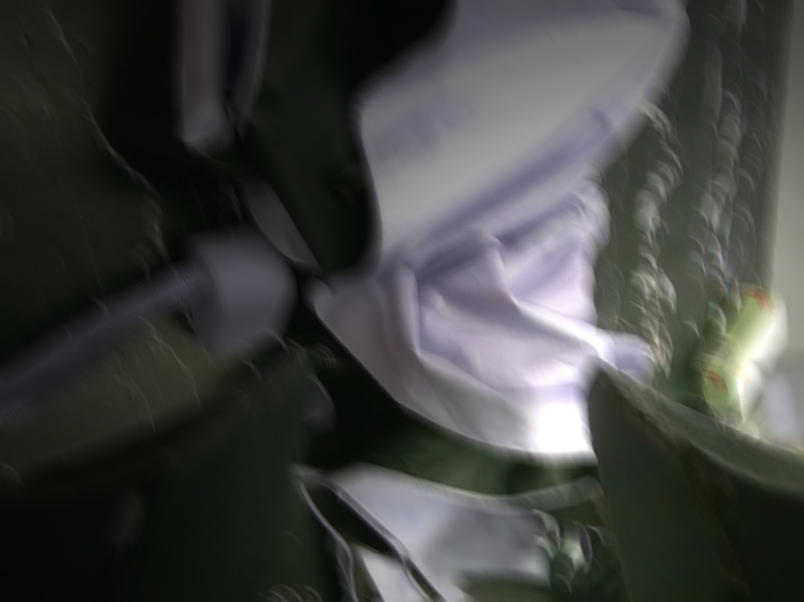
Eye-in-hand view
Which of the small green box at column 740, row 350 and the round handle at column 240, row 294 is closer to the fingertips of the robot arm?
round handle

